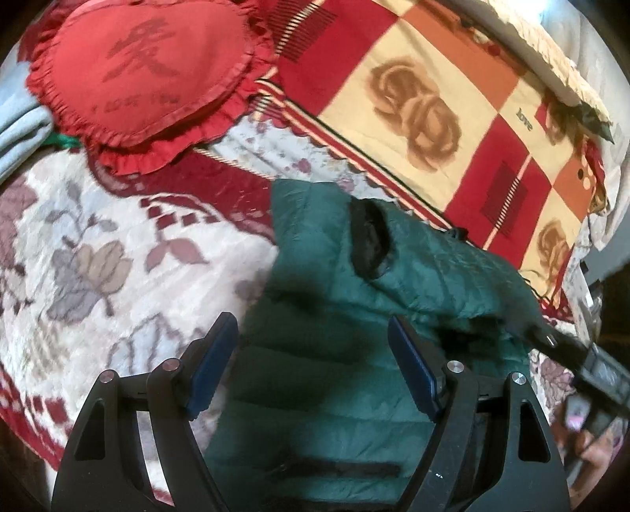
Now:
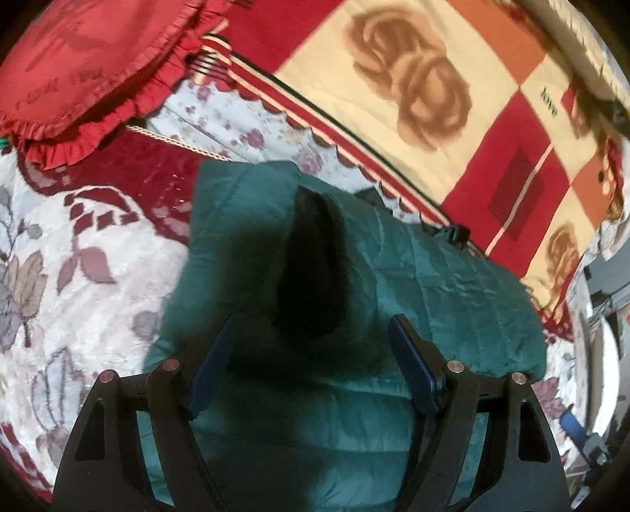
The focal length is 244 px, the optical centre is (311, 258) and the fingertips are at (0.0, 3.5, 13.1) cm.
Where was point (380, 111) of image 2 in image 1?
[395, 144]
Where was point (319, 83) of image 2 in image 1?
[350, 124]
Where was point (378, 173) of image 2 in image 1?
[396, 191]
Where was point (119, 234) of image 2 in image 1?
[205, 230]
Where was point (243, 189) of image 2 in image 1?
[314, 198]
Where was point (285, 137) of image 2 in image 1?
[327, 165]
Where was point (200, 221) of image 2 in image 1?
[286, 220]
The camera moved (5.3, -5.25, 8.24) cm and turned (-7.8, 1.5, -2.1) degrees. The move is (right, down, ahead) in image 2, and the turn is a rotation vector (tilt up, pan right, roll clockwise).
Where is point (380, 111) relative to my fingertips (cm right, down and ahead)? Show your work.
In image 1: (395, 144)
Lens distortion: too large to triangulate
Estimated depth ≈ 24.6 cm
Right of the camera ≈ 8.3 cm
Down from the camera ≈ -17.7 cm
From the fingertips = (right, down, depth) − fingertips = (8.3, -17.7, 24.6) − (0.0, 3.5, 13.1) = (8.3, -21.2, 11.5) cm
If I closed now, would that point be between the fingertips? no
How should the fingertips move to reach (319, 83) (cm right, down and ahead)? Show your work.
In image 1: (350, 124)
Lens distortion: too large to triangulate
Estimated depth ≈ 22.9 cm
Right of the camera ≈ 0.9 cm
Down from the camera ≈ -20.2 cm
From the fingertips = (right, down, depth) − fingertips = (0.9, -20.2, 22.9) − (0.0, 3.5, 13.1) = (0.9, -23.7, 9.8) cm
If I closed now, would that point be between the fingertips? no
